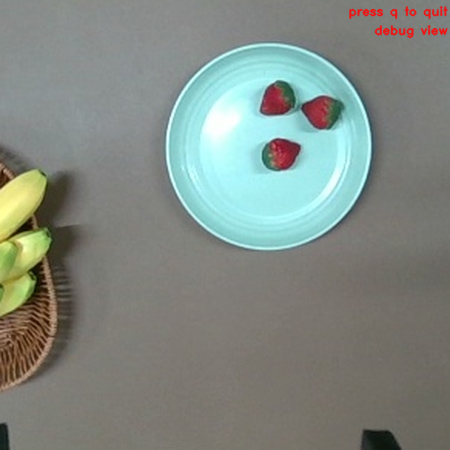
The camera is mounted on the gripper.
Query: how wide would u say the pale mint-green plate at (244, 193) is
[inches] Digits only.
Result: 7.9
